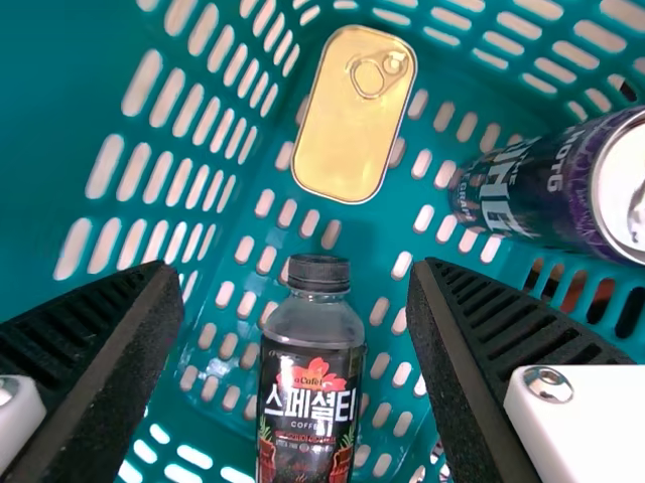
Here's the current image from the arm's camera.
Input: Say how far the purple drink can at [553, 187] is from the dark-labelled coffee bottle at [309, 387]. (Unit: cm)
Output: 16.1
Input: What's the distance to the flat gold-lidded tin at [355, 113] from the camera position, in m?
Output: 0.230
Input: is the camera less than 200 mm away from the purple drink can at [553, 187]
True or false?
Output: true
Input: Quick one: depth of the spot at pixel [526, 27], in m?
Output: 0.209
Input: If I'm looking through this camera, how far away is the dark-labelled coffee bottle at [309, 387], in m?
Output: 0.223
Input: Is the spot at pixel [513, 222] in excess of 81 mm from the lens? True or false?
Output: true
